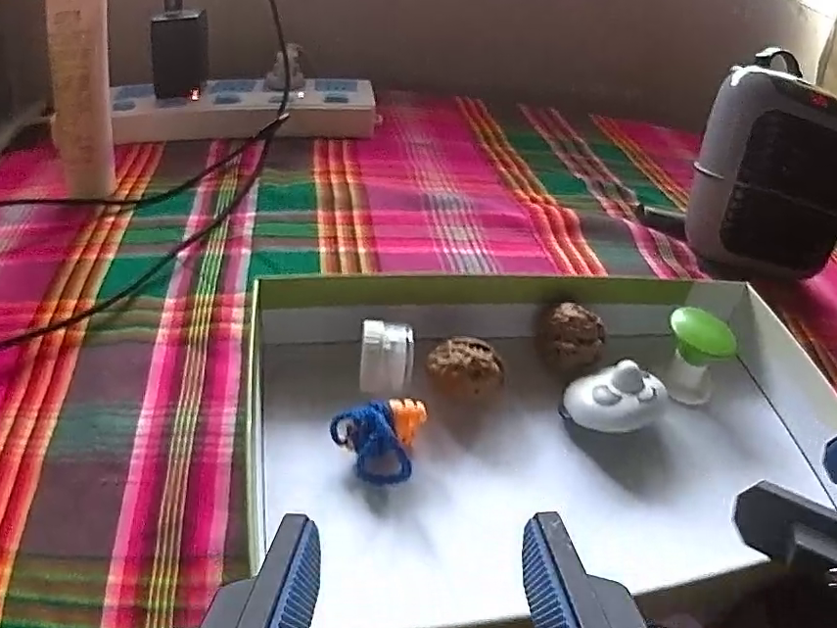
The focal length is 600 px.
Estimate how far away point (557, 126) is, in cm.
51.0
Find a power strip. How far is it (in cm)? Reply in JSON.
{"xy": [237, 105], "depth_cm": 39.5}
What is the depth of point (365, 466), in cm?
20.3
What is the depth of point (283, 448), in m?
0.211
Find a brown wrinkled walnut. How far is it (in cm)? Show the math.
Location: (466, 366)
Opposite edges: (426, 367), (503, 367)
Apparent span = 503 − 426 = 77 px
Real span ≈ 2.9 cm
Depth = focal length × real span ÷ apparent span = 600 × 2.9 ÷ 77 = 22.6 cm
